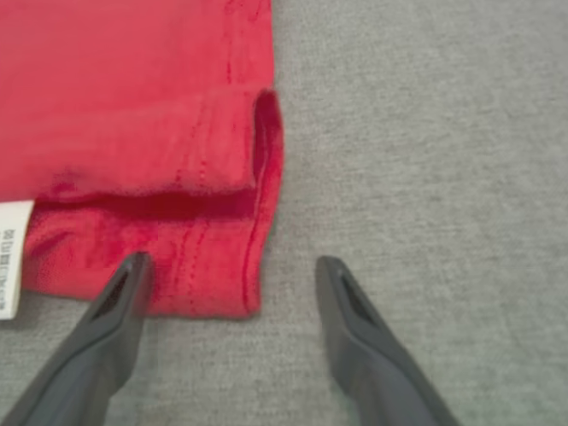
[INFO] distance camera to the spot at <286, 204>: 11.8 cm
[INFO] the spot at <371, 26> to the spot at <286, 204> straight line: 9.4 cm
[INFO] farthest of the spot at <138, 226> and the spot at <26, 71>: the spot at <26, 71>
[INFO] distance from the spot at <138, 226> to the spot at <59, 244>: 2.1 cm
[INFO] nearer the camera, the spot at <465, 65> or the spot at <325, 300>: the spot at <325, 300>
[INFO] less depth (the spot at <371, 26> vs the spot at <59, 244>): the spot at <59, 244>
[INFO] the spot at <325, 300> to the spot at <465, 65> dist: 10.3 cm
